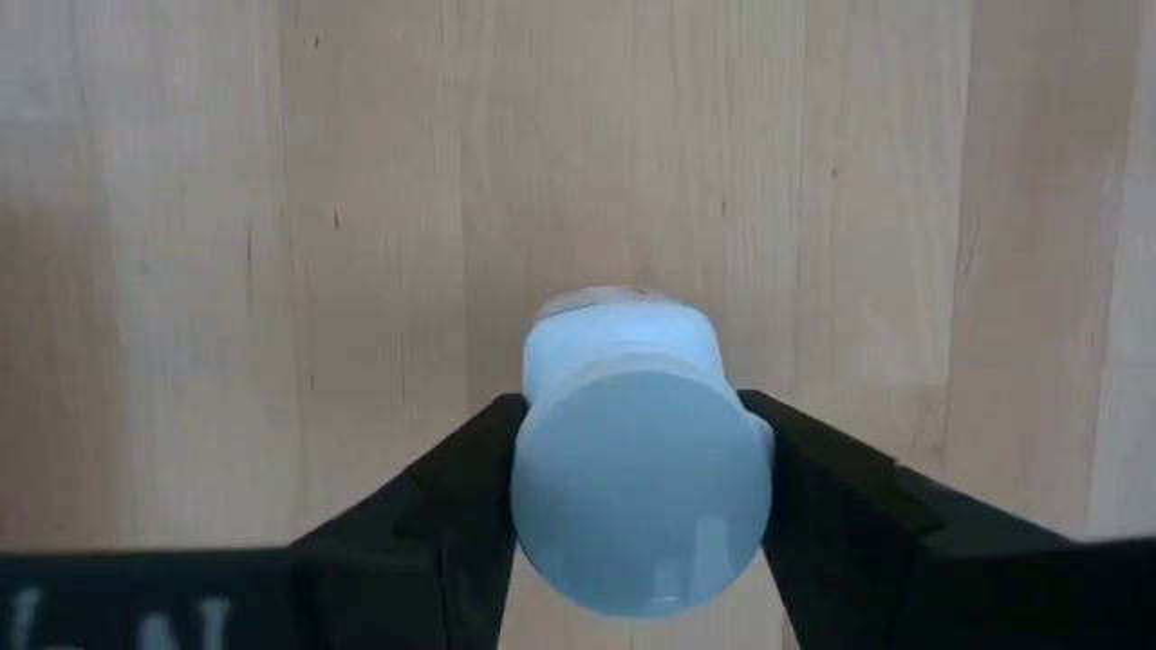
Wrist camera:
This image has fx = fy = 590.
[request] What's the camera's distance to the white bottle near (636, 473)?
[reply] 8.5 centimetres
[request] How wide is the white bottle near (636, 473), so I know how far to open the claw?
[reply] 3.8 centimetres
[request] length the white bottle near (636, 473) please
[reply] 5.4 centimetres
